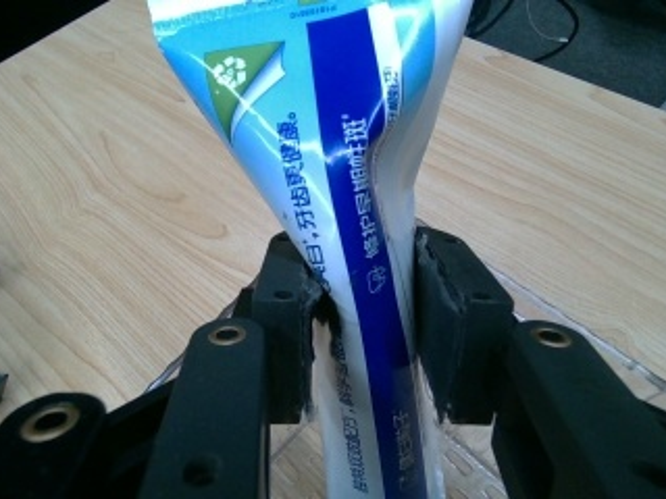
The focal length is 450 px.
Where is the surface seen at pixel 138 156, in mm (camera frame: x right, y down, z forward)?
(-130, -62, 299)

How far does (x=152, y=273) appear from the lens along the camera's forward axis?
0.25 m

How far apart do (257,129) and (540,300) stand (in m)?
0.19

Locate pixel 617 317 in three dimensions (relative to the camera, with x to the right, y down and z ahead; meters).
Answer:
(0.134, 0.032, 0.215)

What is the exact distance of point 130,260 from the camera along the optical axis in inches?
10.05

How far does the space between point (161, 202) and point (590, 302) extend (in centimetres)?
24.3

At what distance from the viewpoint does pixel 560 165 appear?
26.7 centimetres

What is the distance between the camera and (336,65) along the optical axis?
0.07 meters

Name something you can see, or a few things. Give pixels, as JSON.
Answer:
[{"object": "clear plastic container", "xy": [617, 360]}]

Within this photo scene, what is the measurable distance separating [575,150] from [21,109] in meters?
0.39

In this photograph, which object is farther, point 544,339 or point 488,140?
point 488,140

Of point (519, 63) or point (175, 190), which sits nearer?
point (175, 190)

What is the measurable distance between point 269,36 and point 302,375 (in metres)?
0.06

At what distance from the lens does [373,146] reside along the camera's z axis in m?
0.07

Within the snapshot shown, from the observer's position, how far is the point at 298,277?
0.08 m

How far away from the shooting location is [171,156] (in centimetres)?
29.7

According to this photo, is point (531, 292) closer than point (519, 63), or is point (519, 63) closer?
point (531, 292)

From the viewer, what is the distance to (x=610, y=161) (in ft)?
0.87
